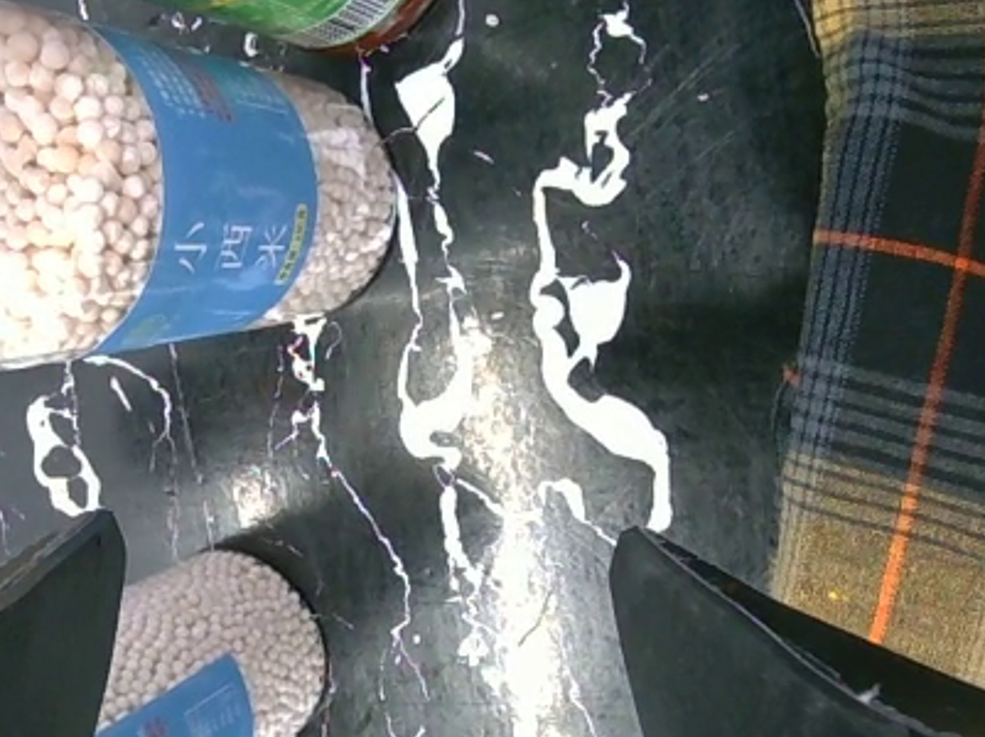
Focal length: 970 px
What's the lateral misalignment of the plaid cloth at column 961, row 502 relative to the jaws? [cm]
The lateral move that lines the hand up with the plaid cloth is 10.2 centimetres right.
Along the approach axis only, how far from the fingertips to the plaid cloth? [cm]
The gripper's remaining advance to be level with the plaid cloth is 1.3 centimetres.
